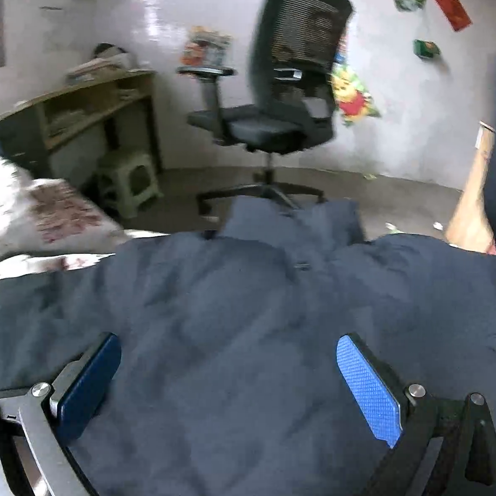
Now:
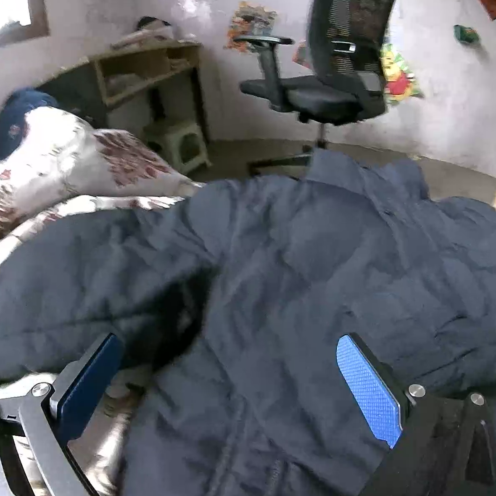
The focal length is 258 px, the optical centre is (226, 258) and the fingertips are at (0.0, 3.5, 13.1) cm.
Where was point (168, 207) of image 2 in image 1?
[90, 268]
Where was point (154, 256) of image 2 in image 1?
[66, 328]
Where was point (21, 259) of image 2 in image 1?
out of view
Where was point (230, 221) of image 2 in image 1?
[135, 289]
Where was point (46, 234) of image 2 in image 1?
out of view
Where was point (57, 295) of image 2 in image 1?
out of view
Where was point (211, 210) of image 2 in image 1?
[120, 276]
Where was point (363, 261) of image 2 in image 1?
[262, 333]
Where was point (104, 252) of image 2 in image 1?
[25, 322]
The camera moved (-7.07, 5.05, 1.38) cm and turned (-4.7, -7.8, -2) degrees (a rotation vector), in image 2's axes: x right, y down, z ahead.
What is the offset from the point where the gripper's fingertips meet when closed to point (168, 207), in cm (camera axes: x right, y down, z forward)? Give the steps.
Match in image 1: (90, 268)
Lens distortion: too large to triangulate
Estimated depth ≈ 34.2 cm
Right of the camera ≈ -7.9 cm
Down from the camera ≈ -7.0 cm
From the fingertips = (right, down, depth) - fingertips = (-7.9, -7.0, 34.2) - (0.0, 3.5, 13.1) = (-7.9, -10.5, 21.1) cm
Would the fingertips close on that exact spot? no
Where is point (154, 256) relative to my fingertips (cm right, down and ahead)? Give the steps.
Match in image 1: (66, 328)
Lens distortion: too large to triangulate
Estimated depth ≈ 24.6 cm
Right of the camera = (x - centre x) × depth / focal length = (154 - 226) × 24.6 / 258 = -6.9 cm
Down from the camera = (y - centre y) × depth / focal length = (256 - 258) × 24.6 / 258 = -0.2 cm
From the fingertips = (right, down, depth) - fingertips = (-6.9, -0.2, 24.6) - (0.0, 3.5, 13.1) = (-6.9, -3.7, 11.5) cm
Would the fingertips close on that exact spot? no
